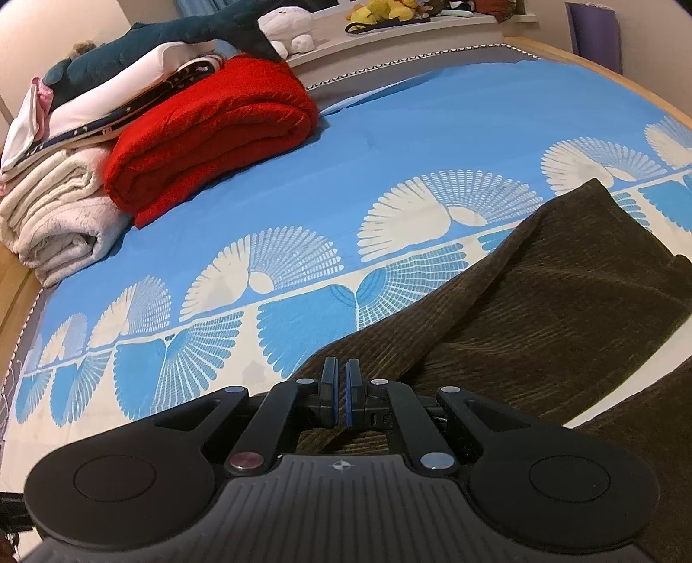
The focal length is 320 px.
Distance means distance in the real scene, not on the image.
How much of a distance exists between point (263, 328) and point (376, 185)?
0.290 m

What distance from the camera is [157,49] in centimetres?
52.7

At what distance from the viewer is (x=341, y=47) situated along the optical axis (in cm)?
92.0

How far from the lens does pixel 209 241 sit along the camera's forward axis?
1.896 feet

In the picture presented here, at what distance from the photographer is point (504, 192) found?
1.341ft

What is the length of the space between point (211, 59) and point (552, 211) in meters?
0.810

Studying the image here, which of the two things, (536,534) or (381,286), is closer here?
(536,534)

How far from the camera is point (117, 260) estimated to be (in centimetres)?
70.9

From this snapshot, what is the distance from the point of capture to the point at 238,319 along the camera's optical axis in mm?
425

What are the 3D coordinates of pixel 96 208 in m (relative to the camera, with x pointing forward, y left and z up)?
(0.679, 0.683, 0.229)

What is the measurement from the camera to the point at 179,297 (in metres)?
0.504

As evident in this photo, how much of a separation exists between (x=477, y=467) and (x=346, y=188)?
0.525 meters

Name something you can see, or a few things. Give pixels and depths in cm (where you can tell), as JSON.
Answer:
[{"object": "plush shark", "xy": [181, 34]}, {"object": "bed sheet", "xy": [389, 143], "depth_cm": 58.6}, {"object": "pants", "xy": [540, 295], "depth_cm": 28.4}, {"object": "folded red blanket", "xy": [207, 134], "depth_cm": 61.7}]

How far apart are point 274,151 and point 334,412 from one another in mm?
733

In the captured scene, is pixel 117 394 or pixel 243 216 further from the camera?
pixel 243 216

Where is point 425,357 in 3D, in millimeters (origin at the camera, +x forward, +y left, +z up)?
(273, -72, -58)

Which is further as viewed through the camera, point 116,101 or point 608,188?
point 116,101

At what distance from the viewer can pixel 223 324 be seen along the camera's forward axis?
0.431 m
